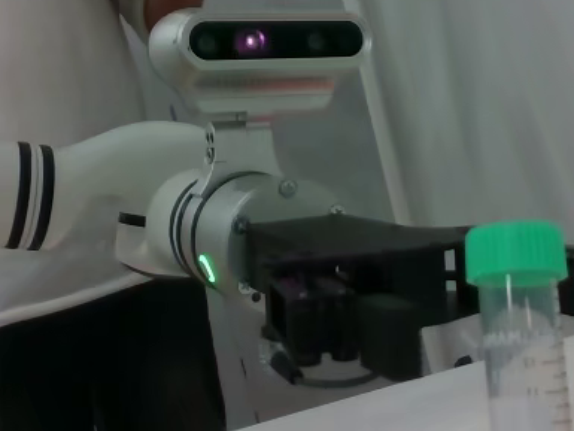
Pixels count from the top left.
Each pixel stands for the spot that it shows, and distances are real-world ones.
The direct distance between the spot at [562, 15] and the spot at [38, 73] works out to 556 mm.
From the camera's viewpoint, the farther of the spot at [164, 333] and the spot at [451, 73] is the spot at [451, 73].
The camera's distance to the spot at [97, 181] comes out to 585 mm.
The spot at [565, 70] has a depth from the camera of 954 mm.
